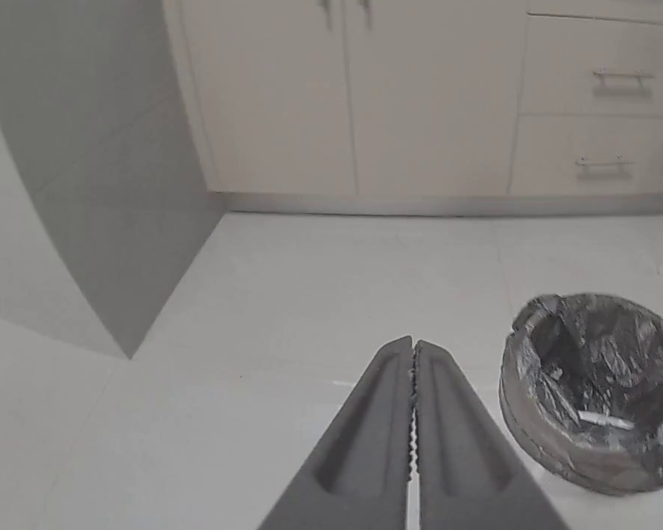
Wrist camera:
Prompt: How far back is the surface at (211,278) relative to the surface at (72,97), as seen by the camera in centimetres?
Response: 41.1

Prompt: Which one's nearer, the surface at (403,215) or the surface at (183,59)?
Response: surface at (183,59)

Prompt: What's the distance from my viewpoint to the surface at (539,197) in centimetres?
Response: 92.1

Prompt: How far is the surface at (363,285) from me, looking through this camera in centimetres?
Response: 90.1

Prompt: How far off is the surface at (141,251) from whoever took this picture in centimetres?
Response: 82.0

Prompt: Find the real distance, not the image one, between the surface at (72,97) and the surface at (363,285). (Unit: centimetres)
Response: 68.9

